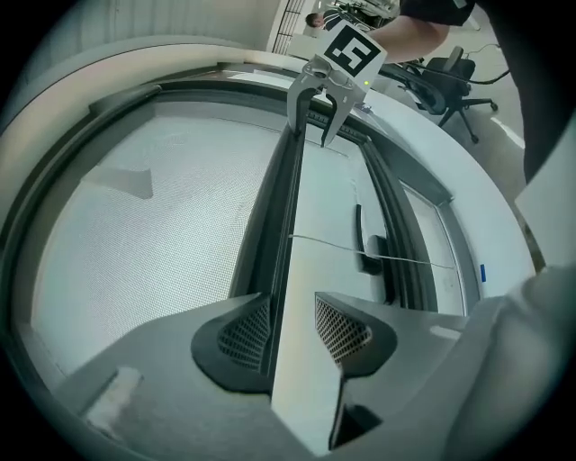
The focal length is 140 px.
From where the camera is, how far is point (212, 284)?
0.503 ft

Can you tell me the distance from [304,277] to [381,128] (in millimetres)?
1815

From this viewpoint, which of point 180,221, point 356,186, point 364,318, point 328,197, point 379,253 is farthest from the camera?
point 356,186

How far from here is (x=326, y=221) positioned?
25.5 centimetres

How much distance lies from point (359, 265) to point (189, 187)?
1.039 feet

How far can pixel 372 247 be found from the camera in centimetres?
22.1

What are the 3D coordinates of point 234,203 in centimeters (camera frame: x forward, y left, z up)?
(21.8, 9.3, 3.9)

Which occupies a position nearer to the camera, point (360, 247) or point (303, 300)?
point (303, 300)

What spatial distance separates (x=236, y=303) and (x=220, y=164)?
0.895ft

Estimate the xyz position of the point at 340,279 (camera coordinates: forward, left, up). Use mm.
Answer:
(205, -83, -87)

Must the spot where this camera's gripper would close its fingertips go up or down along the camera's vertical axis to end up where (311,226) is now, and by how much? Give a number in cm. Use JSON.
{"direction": "up", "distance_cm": 5.3}

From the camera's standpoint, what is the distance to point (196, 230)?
0.585 feet

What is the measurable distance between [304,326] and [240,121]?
53.4cm

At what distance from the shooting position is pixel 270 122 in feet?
1.154

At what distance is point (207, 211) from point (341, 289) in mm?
247

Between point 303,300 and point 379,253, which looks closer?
point 303,300

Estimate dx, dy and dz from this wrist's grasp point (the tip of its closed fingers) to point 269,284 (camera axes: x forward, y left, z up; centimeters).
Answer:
(0.3, 2.5, 0.2)

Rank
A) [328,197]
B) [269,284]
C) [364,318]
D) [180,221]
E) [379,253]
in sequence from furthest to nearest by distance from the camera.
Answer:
[328,197]
[379,253]
[180,221]
[269,284]
[364,318]

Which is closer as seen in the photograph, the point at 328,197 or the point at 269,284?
the point at 269,284

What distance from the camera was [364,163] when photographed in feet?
1.070

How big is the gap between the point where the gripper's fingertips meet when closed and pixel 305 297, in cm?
8.5

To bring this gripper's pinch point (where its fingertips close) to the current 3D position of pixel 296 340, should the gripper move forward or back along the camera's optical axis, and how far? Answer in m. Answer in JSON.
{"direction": "forward", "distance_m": 0.037}

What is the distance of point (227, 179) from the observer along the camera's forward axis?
9.34 inches

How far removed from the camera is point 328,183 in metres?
0.315

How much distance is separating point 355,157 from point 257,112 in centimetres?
33.0

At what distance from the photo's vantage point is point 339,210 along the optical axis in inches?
11.06

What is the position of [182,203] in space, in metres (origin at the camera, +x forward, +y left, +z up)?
(0.189, 0.177, 0.037)
